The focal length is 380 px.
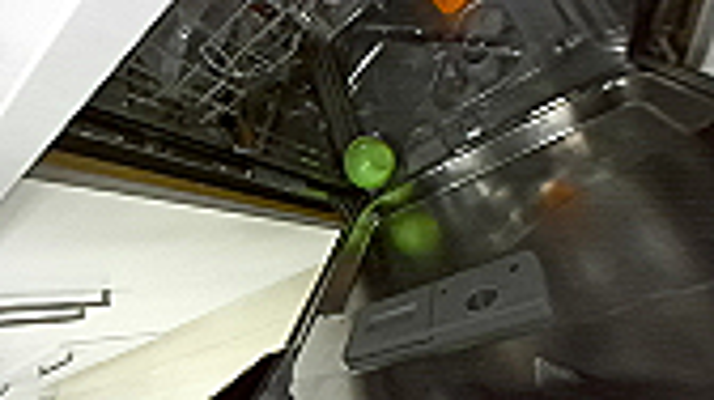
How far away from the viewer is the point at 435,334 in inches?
12.03

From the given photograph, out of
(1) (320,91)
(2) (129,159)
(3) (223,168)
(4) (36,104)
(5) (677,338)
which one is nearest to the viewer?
(5) (677,338)

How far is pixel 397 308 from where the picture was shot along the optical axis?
14.31 inches

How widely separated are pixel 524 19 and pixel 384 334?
58.2 centimetres

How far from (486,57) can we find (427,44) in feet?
0.404

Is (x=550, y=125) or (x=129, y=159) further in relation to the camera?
(x=550, y=125)

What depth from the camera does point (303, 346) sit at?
0.438 meters

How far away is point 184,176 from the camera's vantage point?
492 mm

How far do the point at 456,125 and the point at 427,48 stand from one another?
0.172m

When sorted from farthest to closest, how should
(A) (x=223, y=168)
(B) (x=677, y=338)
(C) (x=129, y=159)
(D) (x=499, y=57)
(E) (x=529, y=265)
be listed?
1. (D) (x=499, y=57)
2. (A) (x=223, y=168)
3. (C) (x=129, y=159)
4. (E) (x=529, y=265)
5. (B) (x=677, y=338)

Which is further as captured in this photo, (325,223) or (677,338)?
(325,223)

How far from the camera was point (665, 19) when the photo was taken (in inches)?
17.86

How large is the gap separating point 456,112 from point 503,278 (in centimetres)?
45.1

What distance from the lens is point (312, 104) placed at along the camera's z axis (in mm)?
821

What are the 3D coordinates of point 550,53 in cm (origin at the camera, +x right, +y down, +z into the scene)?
(31.4, -23.7, 61.9)

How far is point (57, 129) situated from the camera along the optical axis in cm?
27.7

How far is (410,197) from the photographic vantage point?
2.182ft

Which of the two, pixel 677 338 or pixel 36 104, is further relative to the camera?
pixel 36 104

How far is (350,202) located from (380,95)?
0.235 metres

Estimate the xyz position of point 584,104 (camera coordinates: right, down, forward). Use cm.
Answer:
(31.3, -13.1, 52.6)

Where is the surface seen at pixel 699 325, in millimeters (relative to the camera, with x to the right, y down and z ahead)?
(172, 63, 192)

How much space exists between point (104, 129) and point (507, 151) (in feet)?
1.729

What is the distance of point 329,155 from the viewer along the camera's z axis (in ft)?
2.630
